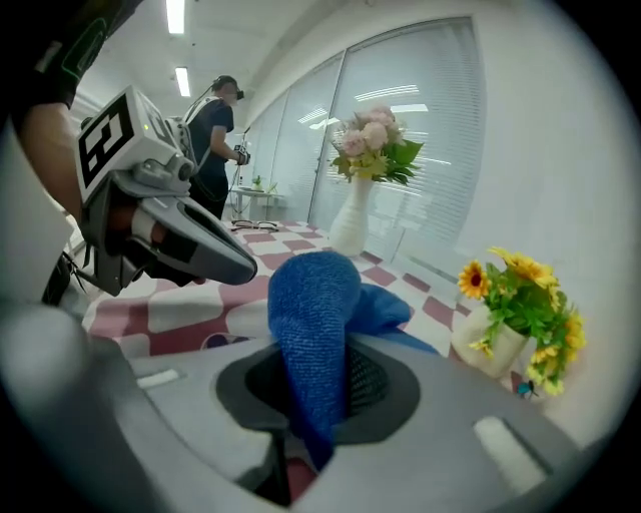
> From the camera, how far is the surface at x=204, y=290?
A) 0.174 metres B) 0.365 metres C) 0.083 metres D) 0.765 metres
A
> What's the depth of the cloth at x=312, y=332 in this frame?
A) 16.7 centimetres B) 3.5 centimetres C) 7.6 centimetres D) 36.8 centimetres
C
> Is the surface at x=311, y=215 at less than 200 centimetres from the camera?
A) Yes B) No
A
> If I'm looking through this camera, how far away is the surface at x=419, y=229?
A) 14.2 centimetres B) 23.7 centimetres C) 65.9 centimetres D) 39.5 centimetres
C
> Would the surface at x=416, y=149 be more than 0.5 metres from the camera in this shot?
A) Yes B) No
B
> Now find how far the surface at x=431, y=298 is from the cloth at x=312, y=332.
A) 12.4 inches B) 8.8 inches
A
